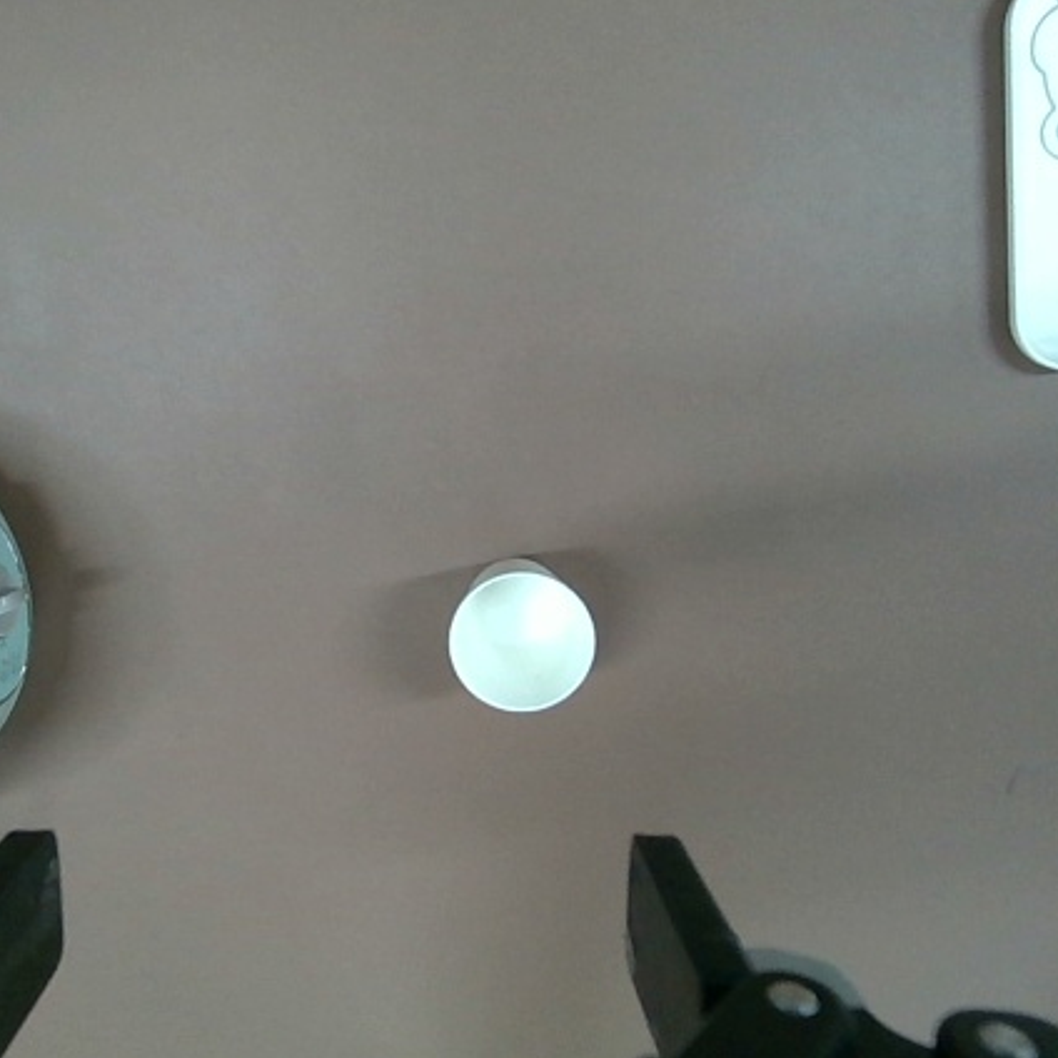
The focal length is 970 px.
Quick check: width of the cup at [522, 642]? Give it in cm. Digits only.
7.5
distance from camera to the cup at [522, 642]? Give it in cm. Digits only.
52.1
